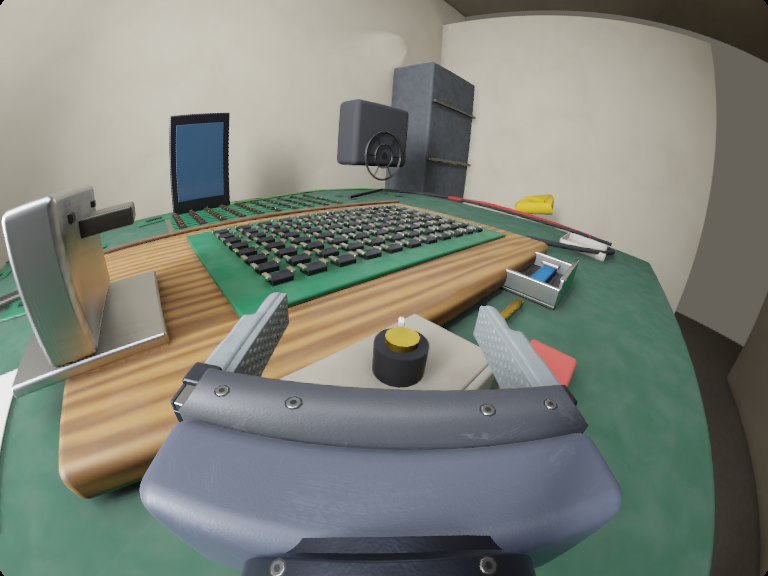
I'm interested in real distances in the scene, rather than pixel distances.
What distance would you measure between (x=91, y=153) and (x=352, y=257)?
137.4 cm

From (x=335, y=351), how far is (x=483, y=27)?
265.0cm

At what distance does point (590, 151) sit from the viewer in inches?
55.19

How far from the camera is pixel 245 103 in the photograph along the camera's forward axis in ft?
3.692

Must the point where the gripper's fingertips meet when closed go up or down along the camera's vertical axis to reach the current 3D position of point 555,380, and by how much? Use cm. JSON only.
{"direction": "down", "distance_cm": 2.2}

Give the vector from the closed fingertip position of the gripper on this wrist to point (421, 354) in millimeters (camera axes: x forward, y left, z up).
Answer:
(8, -23, -25)

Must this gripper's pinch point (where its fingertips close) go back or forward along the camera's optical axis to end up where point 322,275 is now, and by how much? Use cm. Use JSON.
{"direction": "forward", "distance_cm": 16.2}

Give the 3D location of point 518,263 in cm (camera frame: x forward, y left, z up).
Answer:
(46.6, -23.6, 4.3)

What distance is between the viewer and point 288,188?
151.0cm

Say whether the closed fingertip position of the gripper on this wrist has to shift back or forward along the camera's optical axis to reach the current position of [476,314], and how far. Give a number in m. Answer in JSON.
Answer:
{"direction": "forward", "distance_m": 0.203}

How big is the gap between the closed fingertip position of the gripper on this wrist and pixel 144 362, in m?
0.196

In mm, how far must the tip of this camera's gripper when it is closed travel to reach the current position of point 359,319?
101

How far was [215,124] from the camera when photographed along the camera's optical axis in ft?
2.700

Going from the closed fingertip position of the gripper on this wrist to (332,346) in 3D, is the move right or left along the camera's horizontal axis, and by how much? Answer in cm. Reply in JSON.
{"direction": "left", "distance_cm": 4.0}

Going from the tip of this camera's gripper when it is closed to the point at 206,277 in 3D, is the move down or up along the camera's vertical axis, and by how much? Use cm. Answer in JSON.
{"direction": "up", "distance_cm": 2.9}

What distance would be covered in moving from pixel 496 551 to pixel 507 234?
70.5 cm

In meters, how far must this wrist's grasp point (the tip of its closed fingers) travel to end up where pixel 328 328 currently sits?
0.096

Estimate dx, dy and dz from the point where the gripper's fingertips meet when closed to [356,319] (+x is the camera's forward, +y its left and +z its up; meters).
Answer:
(0.098, 0.025, -0.013)

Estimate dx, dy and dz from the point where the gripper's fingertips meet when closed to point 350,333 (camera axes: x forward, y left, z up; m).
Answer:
(0.077, 0.028, -0.023)

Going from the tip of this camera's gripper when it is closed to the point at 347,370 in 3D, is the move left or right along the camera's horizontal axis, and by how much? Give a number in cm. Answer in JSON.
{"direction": "left", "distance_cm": 2.4}
